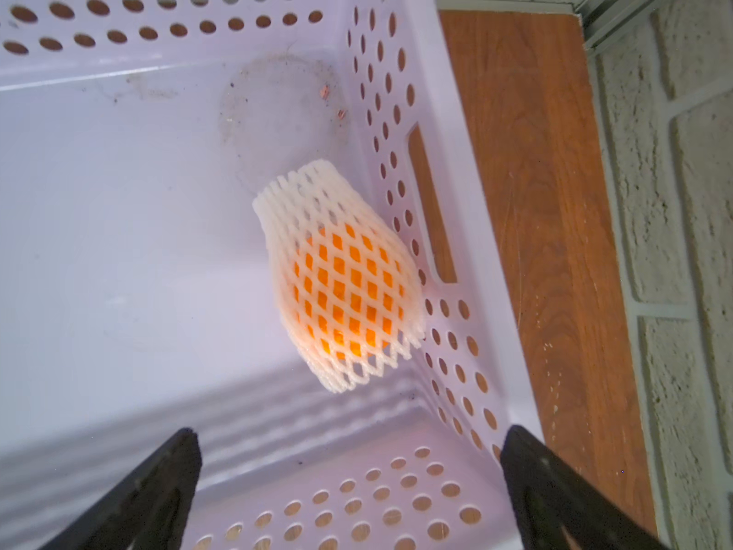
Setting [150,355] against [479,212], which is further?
[150,355]

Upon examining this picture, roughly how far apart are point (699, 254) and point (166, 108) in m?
0.36

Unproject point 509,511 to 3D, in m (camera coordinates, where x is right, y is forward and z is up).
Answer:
(0.059, 0.131, -0.090)

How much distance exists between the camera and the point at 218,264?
17.1cm

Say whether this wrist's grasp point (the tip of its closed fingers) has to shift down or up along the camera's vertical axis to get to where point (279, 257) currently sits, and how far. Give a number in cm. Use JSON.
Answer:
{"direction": "up", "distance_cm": 5.6}

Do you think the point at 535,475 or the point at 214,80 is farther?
the point at 214,80

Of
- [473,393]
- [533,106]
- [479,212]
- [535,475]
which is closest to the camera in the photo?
[535,475]

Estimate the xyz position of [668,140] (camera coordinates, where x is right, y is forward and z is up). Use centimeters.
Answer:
(22.6, 24.1, 9.4)

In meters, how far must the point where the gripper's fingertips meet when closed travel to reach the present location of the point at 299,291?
0.06

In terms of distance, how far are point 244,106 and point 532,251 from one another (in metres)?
0.21

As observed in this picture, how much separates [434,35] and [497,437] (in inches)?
6.00

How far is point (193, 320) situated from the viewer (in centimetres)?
16.7

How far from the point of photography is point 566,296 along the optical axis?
9.14 inches

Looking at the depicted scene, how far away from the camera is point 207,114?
170 mm

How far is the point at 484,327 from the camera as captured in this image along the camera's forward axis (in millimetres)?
125

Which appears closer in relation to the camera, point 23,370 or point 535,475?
point 535,475

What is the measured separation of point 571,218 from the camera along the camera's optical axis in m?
0.23

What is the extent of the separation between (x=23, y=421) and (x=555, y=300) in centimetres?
32.5

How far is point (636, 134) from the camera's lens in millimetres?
259

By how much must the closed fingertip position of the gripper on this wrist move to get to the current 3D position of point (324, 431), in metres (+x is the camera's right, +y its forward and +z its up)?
(-0.021, 0.083, -0.035)

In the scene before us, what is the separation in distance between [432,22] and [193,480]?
0.17 metres

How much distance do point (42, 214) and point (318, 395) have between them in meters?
0.17

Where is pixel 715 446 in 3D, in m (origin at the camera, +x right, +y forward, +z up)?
(0.239, 0.225, -0.109)

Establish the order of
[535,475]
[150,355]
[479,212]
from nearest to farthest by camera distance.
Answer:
[535,475], [479,212], [150,355]

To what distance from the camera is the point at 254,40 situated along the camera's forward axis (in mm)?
169

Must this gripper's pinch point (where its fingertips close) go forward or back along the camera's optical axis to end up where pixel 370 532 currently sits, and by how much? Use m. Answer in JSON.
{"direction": "forward", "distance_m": 0.039}

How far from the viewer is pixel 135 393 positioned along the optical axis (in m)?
0.16
